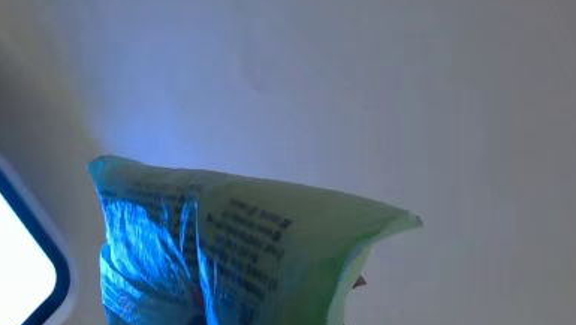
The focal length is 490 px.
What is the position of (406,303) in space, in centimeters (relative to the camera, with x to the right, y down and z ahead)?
(6.1, 7.3, 25.7)

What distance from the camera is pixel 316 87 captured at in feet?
0.74

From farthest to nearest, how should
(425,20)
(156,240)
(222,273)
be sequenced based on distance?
(425,20) → (156,240) → (222,273)

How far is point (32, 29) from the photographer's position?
21.9 cm

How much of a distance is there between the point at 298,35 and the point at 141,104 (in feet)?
0.27

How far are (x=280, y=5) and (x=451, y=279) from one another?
159 millimetres

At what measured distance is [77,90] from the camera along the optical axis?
0.23 meters

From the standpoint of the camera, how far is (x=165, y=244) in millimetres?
101

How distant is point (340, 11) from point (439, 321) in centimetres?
16.6

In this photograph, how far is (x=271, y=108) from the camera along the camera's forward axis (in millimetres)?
228

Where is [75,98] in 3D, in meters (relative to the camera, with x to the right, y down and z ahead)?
(-0.103, -0.031, 0.229)

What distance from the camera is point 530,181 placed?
0.770 feet

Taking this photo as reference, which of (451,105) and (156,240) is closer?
(156,240)

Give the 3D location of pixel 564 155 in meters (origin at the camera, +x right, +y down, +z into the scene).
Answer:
(0.127, -0.003, 0.231)

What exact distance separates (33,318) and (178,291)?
126mm

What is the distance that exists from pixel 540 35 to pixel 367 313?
0.16m

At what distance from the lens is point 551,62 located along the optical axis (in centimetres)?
21.8

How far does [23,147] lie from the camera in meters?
0.24

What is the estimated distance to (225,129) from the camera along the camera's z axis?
0.23m

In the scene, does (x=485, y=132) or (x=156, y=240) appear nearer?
(x=156, y=240)

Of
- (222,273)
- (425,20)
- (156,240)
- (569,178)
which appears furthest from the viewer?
(569,178)

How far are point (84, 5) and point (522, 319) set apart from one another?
0.874ft
